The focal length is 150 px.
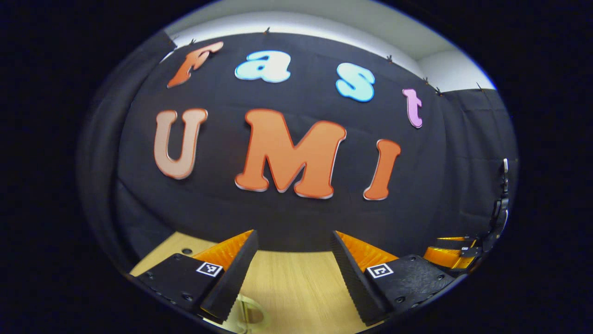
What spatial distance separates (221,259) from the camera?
87 mm

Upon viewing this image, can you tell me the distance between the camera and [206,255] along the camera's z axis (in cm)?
8.6
